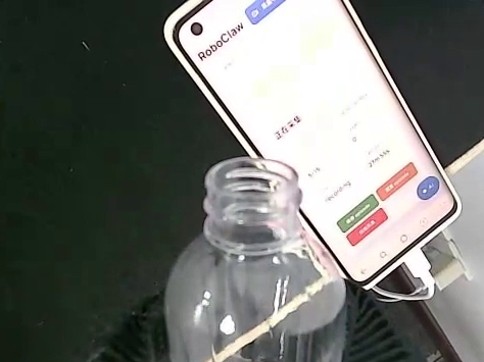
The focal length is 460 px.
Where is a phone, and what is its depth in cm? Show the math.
Position in the image: (291, 71)
Edges: (262, 156), (384, 67)
Apparent size = √((384 - 262)² + (156 - 67)²) = 151 px
Actual size ≈ 7.1 cm
Depth = focal length · actual size / apparent size = 460 · 7.1 / 151 = 21.6 cm
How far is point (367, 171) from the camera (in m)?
0.230
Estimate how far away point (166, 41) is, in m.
0.197
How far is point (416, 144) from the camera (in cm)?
23.1
